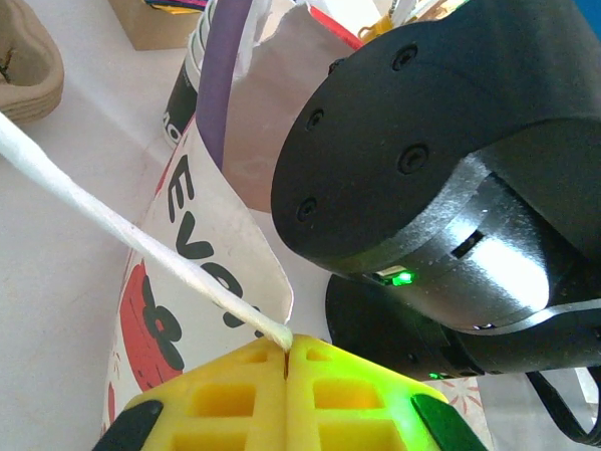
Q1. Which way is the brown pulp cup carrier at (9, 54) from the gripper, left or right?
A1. left

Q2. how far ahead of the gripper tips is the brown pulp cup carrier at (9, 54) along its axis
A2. around 0.239 metres

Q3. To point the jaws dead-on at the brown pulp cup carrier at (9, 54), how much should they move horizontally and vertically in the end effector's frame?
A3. 0.204 metres left / 0.050 metres up

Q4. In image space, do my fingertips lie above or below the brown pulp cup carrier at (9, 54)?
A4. below

